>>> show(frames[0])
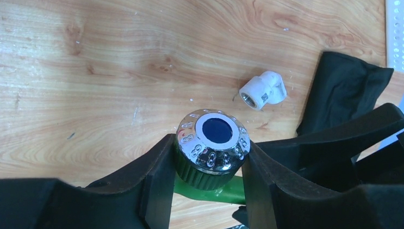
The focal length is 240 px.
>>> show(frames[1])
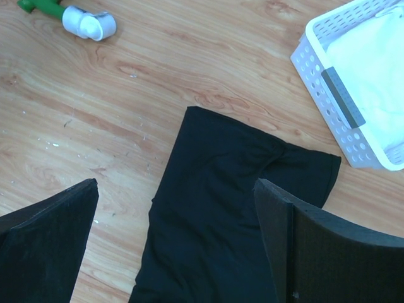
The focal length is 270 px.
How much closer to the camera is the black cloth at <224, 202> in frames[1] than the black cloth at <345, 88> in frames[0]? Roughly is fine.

3 inches

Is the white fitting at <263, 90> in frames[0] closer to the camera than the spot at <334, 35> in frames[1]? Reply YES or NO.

YES

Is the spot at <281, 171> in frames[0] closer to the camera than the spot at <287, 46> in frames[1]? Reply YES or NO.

YES

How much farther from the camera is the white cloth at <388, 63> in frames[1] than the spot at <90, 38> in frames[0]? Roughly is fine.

6 inches

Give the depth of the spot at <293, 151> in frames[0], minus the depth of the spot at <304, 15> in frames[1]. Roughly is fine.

-10 inches

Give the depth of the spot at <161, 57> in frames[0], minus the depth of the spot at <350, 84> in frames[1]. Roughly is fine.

-5 inches

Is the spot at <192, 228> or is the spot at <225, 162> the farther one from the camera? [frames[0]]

the spot at <192, 228>

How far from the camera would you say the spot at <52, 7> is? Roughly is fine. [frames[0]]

8 inches

